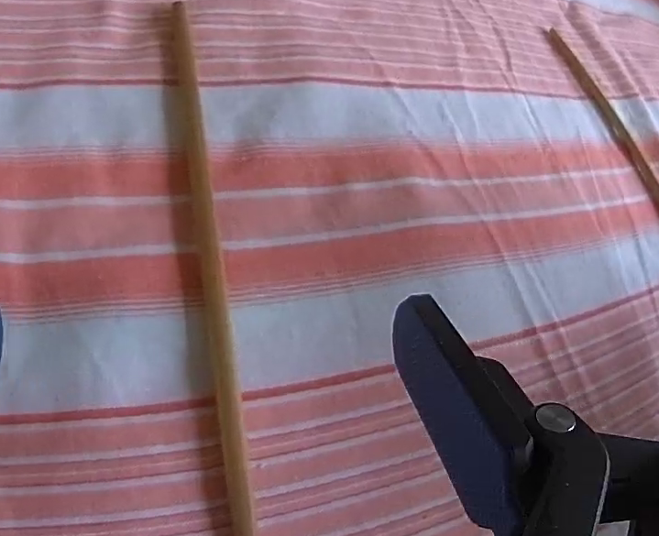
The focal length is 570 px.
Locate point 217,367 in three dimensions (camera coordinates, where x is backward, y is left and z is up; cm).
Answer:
(-15.5, 3.0, -2.8)

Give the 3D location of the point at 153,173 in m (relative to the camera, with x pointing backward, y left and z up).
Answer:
(-0.170, 0.055, 0.029)

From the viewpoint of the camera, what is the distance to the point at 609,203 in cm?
25.4

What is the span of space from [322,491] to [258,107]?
131 millimetres

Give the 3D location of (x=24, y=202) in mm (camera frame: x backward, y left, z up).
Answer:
(-149, 89, 17)

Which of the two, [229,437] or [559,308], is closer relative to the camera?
[229,437]

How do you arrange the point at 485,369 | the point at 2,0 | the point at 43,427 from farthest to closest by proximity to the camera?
the point at 2,0 → the point at 43,427 → the point at 485,369

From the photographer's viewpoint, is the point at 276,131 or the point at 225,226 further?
the point at 276,131

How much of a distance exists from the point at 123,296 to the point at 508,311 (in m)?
0.133

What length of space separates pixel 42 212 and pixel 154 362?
0.183ft

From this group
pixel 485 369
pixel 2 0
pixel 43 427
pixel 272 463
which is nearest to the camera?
pixel 485 369

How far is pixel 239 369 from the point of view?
15.7 cm

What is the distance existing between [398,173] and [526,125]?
0.087 meters

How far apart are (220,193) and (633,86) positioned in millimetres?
280

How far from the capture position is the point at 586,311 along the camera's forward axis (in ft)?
0.718

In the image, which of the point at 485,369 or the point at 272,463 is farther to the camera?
the point at 272,463

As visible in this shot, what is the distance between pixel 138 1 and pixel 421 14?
137mm

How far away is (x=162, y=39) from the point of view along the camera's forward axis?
193mm

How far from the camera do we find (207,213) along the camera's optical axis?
171 mm

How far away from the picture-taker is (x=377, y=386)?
171 millimetres

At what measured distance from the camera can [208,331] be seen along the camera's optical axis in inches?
6.21

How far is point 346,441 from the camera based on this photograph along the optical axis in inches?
6.35

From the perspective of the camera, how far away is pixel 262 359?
16.1cm
